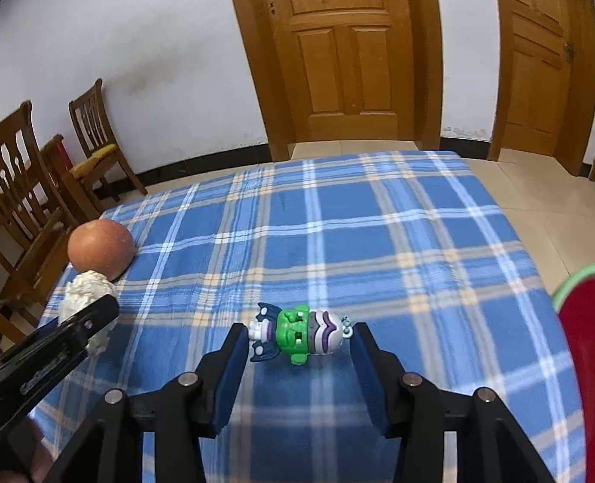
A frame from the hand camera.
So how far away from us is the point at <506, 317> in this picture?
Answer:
Around 132 mm
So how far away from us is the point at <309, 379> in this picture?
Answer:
Around 137 mm
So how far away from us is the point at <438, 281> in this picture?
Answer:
Around 165 mm
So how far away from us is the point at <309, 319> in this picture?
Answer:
Around 113 mm
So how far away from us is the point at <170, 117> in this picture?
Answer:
Around 1339 mm
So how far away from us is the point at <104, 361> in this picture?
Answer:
Around 163 mm
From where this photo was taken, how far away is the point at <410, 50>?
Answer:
Around 1103 mm
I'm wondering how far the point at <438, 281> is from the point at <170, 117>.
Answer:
Around 1656 mm
